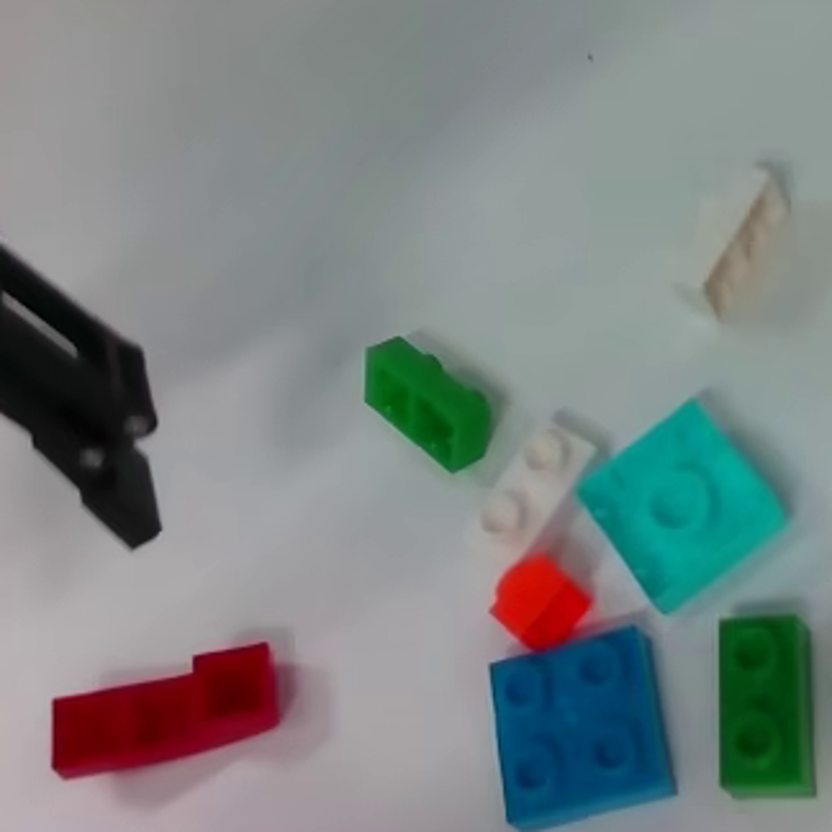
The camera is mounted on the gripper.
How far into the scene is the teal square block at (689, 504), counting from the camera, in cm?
31.2cm
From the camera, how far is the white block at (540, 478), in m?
0.325m
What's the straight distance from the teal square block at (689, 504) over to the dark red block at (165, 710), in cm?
11.8cm
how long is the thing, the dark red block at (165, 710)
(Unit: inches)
1.9in
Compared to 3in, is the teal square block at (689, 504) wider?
no
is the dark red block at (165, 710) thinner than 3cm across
yes
